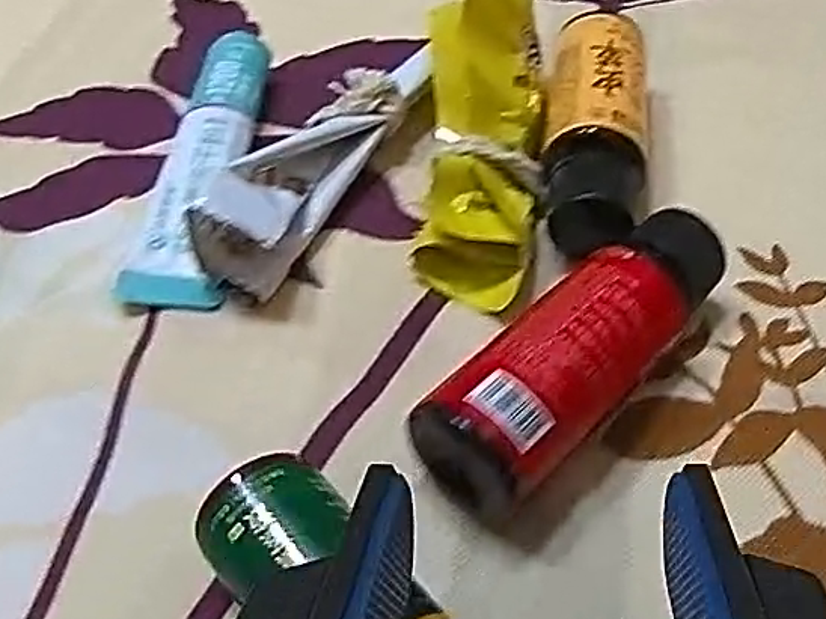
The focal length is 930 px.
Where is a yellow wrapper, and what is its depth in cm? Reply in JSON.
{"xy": [486, 121], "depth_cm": 21.0}
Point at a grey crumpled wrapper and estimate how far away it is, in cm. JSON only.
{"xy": [296, 182], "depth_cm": 20.2}
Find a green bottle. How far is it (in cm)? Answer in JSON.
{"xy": [276, 520], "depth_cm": 12.9}
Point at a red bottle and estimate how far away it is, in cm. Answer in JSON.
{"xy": [569, 354], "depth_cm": 15.4}
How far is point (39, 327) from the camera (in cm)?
18.1
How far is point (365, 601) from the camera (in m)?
0.092
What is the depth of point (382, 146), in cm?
22.7
